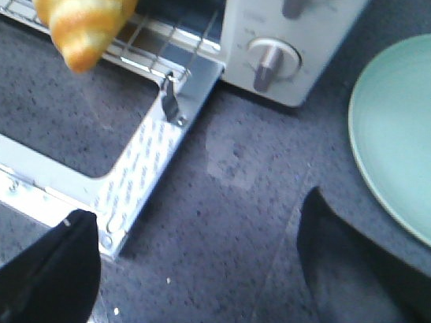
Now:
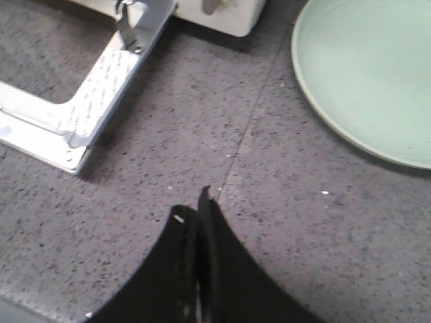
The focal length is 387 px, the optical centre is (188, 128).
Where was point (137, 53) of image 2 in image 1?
[180, 125]
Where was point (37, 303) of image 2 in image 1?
out of view
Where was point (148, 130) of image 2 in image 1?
[187, 201]
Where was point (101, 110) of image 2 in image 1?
[141, 191]
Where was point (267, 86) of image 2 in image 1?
[317, 156]
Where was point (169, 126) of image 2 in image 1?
[209, 198]
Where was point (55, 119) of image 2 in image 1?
[92, 196]
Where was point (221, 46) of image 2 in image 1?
[265, 106]
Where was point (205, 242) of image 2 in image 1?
on the gripper
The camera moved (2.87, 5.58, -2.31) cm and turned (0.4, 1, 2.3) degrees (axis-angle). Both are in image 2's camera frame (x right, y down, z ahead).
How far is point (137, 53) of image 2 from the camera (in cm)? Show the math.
Match in image 1: (180, 125)
Lens distortion: small
Without the rotation = (180, 125) rotated by (-0.4, -1, -2.3) degrees = (173, 128)
Disparity in y = 128 - 53 = 75 px
Pixels from centre = 128 - 128 = 0 px
Depth = (focal length * move down - pixels from centre * move ahead) / disparity = (387 * 5.58 - 0 * (-2.31)) / 75 = (2159.46 - 0) / 75 = 2159.46 / 75 = 28.8 cm
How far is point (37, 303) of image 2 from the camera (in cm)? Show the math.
Match in image 1: out of view, so can't triangulate
Estimated depth: about 25.3 cm
